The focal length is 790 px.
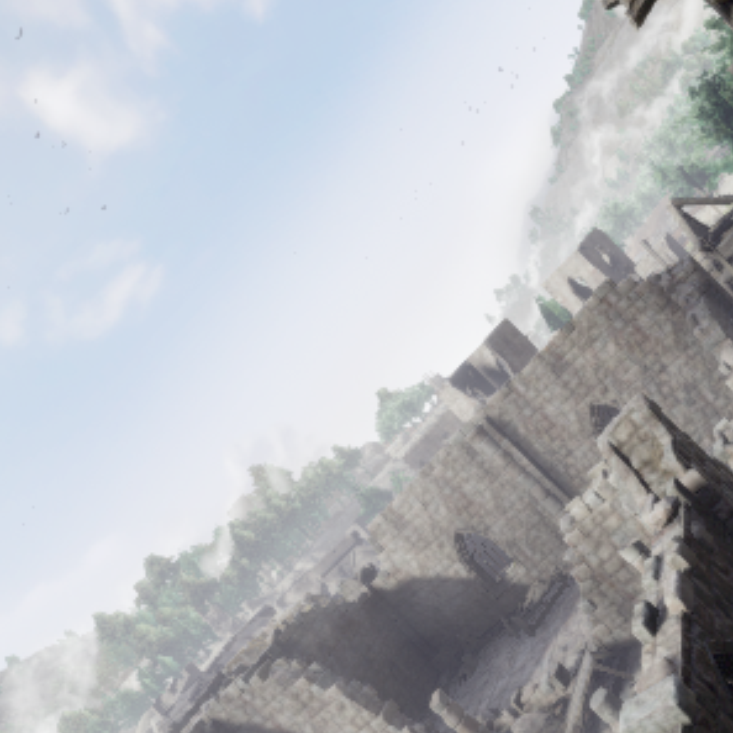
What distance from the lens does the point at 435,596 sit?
112 feet

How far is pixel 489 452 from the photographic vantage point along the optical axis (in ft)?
99.1

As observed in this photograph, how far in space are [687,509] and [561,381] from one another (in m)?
17.4

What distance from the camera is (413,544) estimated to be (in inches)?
1326

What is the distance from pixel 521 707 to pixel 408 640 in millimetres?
12823

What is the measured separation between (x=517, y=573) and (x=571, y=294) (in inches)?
1971

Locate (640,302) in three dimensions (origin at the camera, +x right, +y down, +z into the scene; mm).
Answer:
(9791, -2290, 26662)

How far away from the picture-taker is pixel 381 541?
34256 mm

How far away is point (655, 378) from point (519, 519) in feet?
27.0

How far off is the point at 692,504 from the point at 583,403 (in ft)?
56.1

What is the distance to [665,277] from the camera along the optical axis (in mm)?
26228

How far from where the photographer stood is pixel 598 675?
20.7 m

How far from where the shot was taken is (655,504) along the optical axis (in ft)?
39.7

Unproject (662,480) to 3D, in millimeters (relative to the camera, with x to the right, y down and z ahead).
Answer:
(5243, 2000, 13113)

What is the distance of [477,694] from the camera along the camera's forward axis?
28497mm

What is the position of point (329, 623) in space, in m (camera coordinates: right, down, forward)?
(-1.20, 10.51, 33.12)

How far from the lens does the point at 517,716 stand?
73.4ft

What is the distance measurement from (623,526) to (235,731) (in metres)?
15.4
